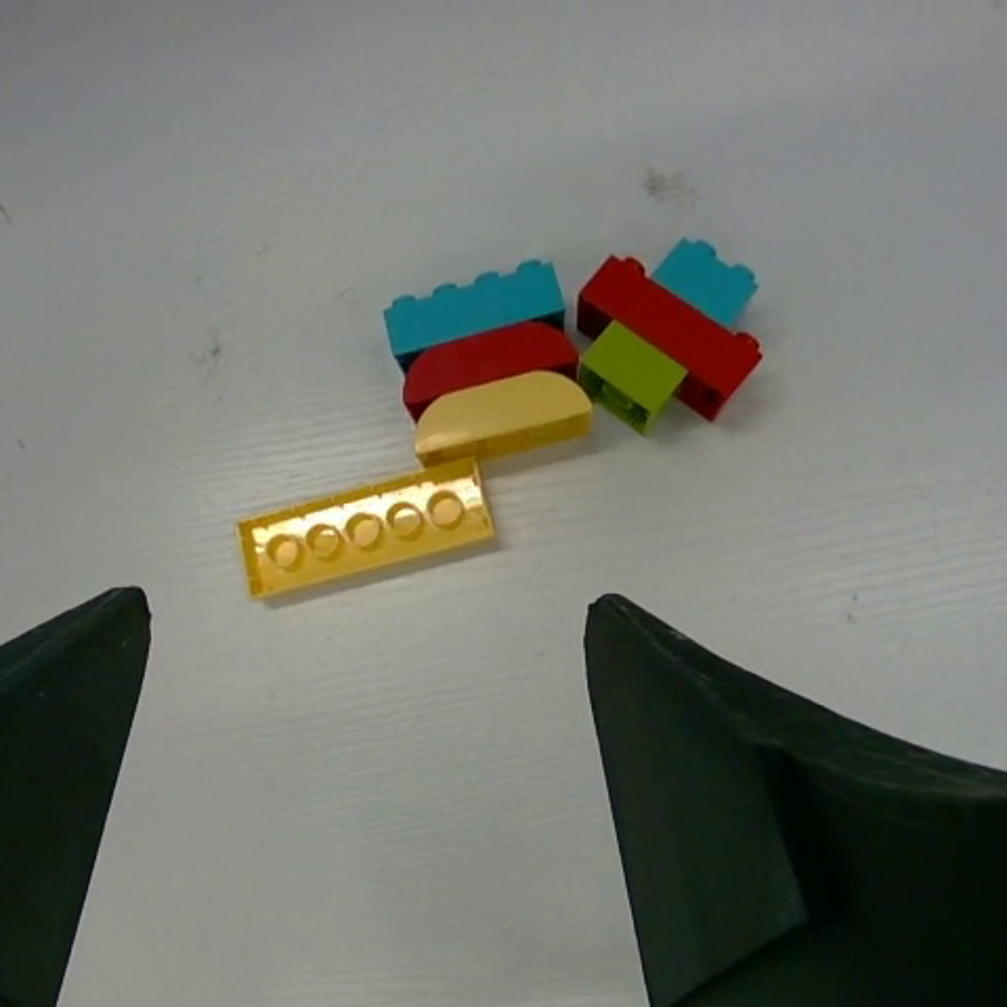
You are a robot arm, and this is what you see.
Which side of the lime green lego @ column 630, row 376 needs a block so the cyan lego @ column 452, row 313 can't slide sideways into it, left or right, from the camera's view? Return JSON.
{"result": "left"}
An arm moving in from the image's right side grabs the first object it reaches horizontally. Which is it, the lime green lego @ column 630, row 376 or the cyan lego @ column 452, row 313? Return JSON.
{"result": "the lime green lego"}
